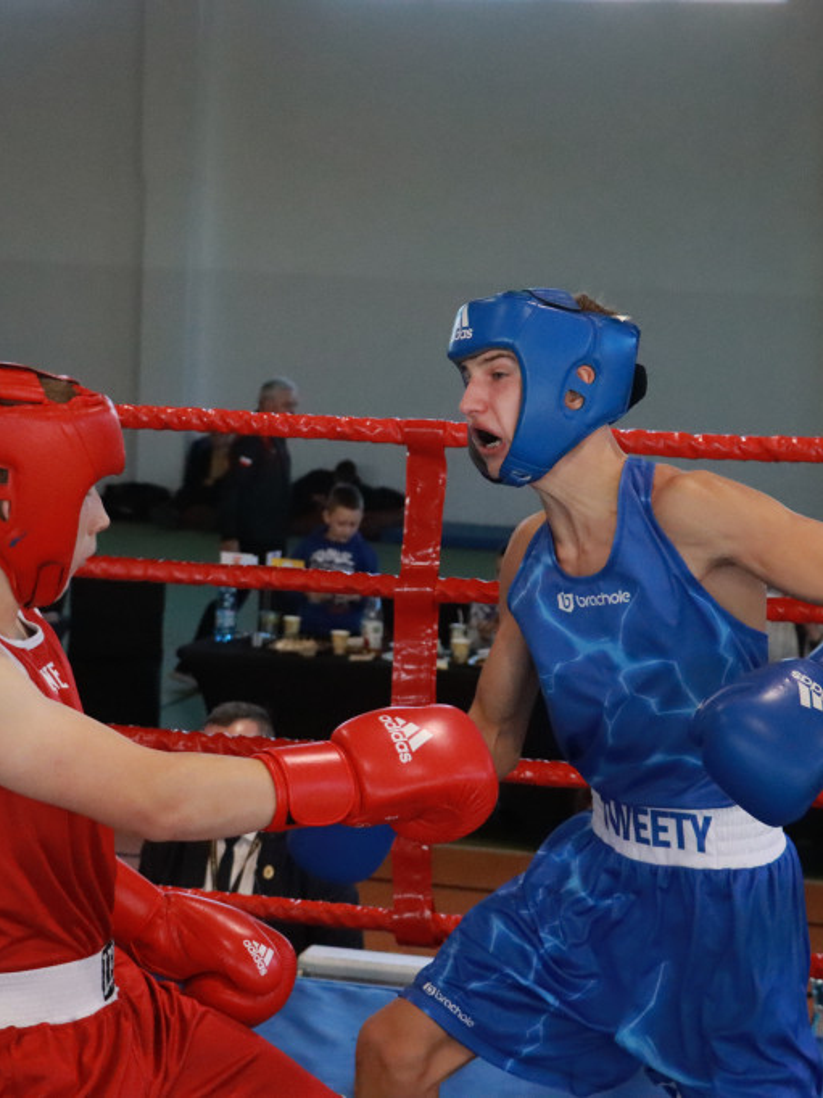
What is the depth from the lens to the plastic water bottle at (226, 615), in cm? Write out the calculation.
Edges: (226, 587), (224, 641)
Actual size parallel to the image plane: about 23.1 cm
Size in the image = sqrt((226 - 224)^2 + (641 - 587)^2) = 54 px
Focal length: about 1540 px
Distance from the camera = focal length * actual size / size in the image = 1540 * 23.1 / 54 = 658.8 cm
